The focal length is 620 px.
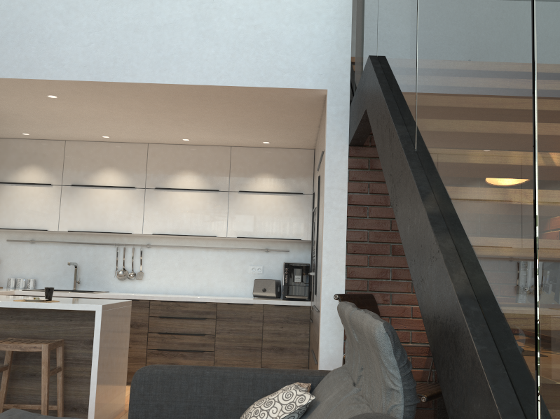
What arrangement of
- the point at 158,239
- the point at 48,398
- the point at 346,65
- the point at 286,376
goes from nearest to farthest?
the point at 286,376 → the point at 48,398 → the point at 346,65 → the point at 158,239

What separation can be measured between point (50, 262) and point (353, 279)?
3815 millimetres

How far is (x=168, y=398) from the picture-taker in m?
2.86

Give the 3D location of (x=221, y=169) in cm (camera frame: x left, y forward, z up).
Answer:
(61, 640, 41)

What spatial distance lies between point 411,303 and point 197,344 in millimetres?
2523

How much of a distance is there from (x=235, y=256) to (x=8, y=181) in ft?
8.06

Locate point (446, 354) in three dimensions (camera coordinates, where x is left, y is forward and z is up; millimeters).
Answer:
(-398, 1483, -346)

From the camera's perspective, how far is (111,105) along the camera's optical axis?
4995 millimetres

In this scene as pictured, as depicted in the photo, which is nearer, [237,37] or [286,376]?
[286,376]

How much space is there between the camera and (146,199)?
638cm

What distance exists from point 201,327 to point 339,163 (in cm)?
251

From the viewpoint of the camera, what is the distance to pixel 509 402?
1.13 m

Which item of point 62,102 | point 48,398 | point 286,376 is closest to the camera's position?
point 286,376

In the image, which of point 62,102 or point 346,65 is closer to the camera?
point 346,65

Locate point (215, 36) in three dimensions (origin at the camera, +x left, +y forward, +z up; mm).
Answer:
(457, 4391, 1227)

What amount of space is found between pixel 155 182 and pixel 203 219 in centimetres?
63

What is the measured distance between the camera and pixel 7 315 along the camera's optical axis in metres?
4.43

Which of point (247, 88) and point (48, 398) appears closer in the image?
point (48, 398)

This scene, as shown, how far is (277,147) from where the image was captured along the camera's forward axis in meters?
6.39

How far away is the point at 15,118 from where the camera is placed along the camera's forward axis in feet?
18.3

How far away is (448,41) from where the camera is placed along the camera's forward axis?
5.74 ft

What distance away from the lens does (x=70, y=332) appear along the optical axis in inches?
174

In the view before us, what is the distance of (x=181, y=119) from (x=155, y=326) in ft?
6.62
